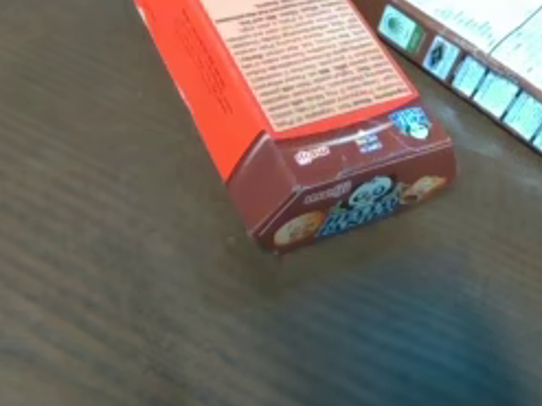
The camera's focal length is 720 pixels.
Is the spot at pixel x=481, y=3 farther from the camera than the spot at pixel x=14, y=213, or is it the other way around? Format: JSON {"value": "spot at pixel x=481, y=3"}
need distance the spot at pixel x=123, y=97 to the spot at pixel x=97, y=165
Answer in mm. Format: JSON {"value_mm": 33}
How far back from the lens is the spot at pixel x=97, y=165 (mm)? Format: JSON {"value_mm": 251}
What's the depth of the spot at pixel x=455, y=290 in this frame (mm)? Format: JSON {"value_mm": 248}
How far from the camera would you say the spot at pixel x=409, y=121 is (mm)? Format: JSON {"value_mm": 230}
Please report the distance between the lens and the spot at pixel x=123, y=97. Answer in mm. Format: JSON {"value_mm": 270}
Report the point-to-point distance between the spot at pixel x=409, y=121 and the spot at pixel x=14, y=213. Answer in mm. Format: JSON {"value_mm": 133}
